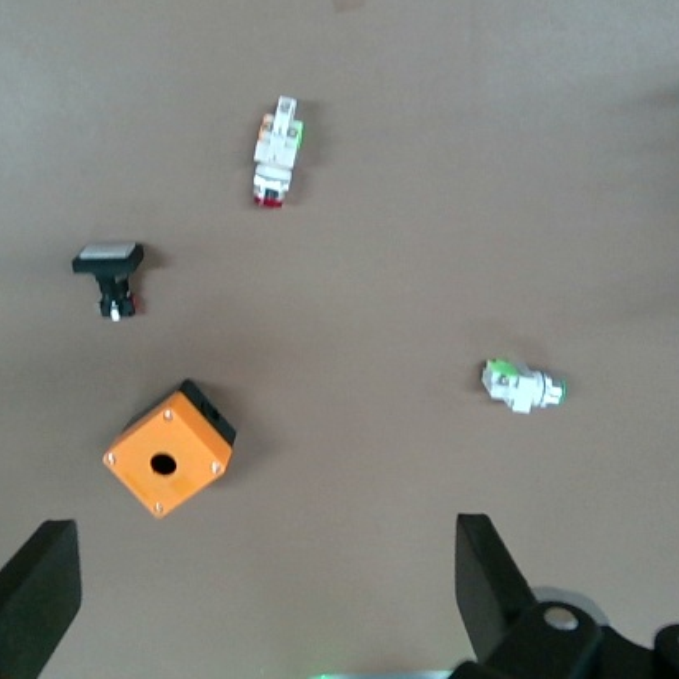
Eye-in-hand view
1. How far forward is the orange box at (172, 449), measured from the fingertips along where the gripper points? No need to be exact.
About 343 mm.
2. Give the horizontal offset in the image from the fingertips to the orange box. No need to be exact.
103 mm left.
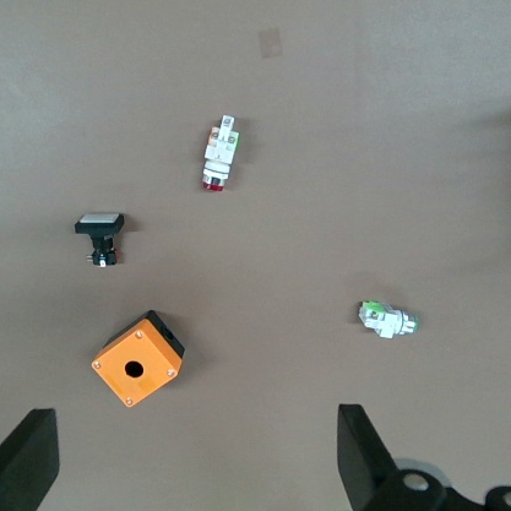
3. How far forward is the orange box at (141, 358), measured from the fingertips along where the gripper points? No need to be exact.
About 371 mm.
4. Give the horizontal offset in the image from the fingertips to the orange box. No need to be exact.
92 mm left.
